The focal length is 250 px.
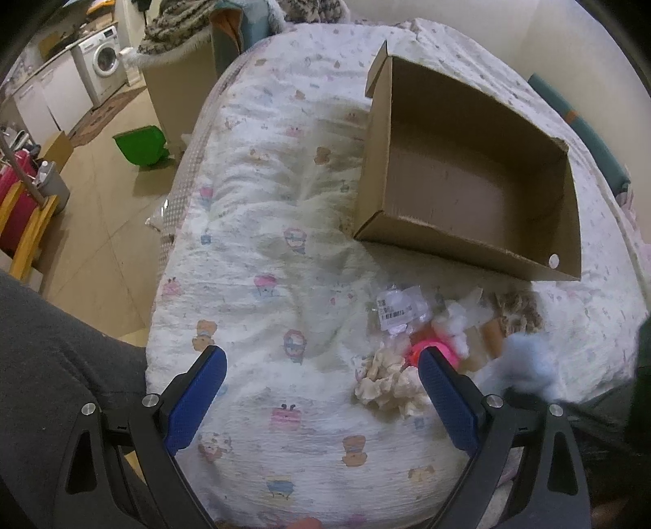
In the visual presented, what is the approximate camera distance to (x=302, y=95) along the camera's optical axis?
1.094ft

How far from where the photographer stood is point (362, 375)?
0.196 metres

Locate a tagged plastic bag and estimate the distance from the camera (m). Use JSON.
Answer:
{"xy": [399, 313], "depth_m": 0.217}

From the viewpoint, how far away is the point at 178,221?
28.1cm

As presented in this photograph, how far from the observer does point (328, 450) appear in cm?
15.9

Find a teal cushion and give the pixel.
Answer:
(586,134)

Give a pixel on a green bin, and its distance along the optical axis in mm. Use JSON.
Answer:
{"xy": [143, 145], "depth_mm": 731}

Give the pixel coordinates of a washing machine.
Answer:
(102, 57)

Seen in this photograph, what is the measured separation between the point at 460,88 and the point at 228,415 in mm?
382

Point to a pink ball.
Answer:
[444,350]

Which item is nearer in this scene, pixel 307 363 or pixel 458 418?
pixel 458 418

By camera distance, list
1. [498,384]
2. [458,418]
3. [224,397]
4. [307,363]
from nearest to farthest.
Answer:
[458,418], [498,384], [224,397], [307,363]

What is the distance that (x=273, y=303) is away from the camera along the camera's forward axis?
0.217 metres

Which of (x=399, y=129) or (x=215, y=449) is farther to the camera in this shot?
(x=399, y=129)

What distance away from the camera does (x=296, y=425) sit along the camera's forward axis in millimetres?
167

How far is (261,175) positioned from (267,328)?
6.63 inches

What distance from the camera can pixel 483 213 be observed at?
0.902ft

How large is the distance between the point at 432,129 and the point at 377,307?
0.253 metres

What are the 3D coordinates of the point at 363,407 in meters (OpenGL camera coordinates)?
(0.033, -0.105, -0.179)

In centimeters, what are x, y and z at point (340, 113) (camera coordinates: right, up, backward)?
(2.8, 25.4, -33.0)

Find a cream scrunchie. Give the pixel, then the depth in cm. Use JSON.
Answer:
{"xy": [387, 387], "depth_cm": 17.0}

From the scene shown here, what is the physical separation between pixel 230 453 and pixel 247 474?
0.022 m

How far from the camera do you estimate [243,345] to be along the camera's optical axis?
19.8cm
